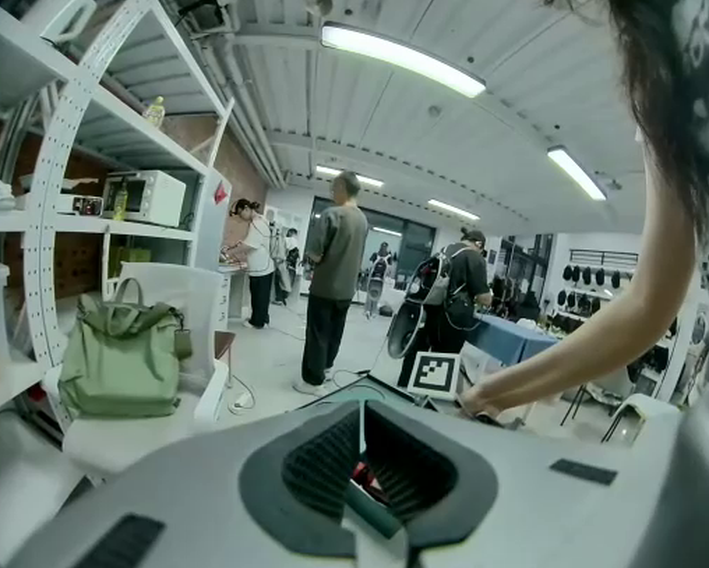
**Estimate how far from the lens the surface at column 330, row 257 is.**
About 4.2 ft

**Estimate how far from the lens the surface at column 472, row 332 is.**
About 4.9 ft

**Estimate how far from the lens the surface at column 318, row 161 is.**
About 12.0 ft

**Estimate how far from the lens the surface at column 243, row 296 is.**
About 8.6 ft

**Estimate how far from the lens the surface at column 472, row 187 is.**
About 11.3 ft

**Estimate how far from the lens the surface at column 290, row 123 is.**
About 8.7 ft

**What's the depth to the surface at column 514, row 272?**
About 12.9 ft

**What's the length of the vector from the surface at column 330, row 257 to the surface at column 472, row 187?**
About 11.8 ft

